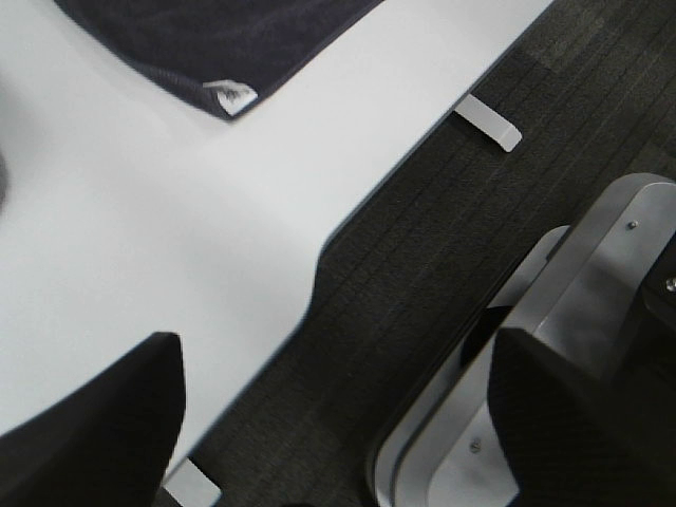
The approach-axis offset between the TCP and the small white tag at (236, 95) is 290 mm.
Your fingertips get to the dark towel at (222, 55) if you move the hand 81 mm to the left, 55 mm up and 314 mm forward.
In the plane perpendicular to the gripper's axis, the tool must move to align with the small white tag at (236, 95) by 68 mm to the left and 29 mm up.
